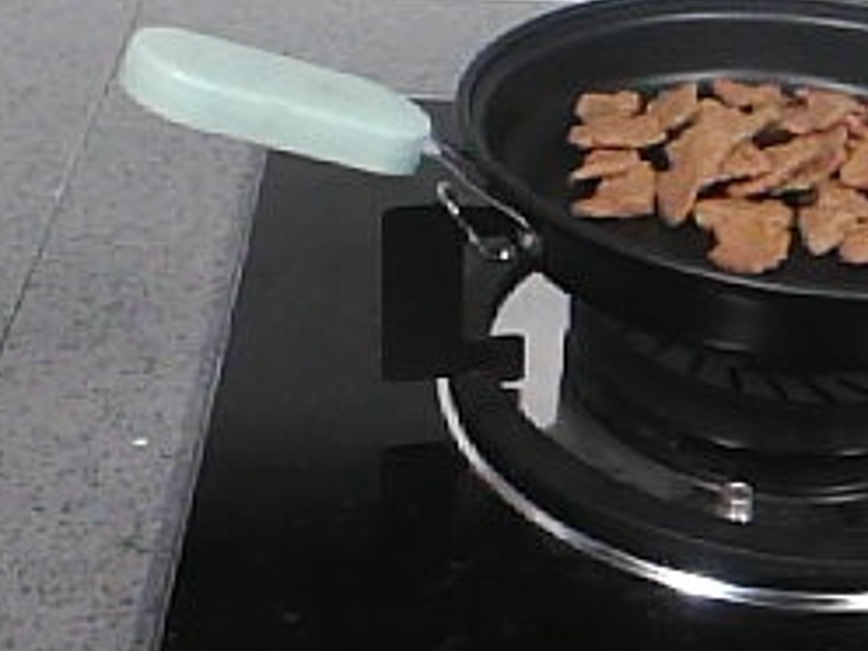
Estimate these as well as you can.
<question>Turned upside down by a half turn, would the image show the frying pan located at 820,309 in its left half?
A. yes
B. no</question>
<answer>A</answer>
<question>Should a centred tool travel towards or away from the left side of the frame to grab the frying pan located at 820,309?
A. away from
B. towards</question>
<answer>A</answer>
